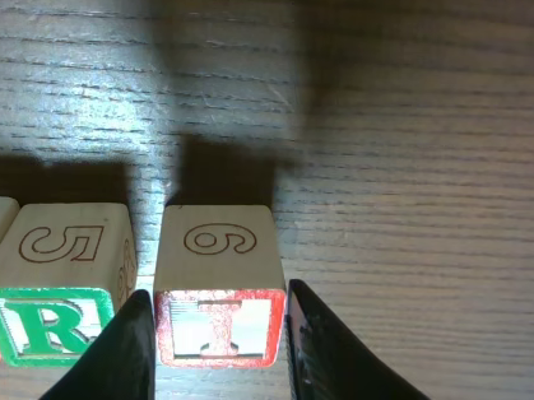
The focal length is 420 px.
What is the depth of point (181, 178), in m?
0.110
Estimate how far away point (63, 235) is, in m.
0.103
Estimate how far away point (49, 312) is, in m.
0.093
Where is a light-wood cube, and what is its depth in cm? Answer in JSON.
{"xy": [219, 293], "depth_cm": 9.0}
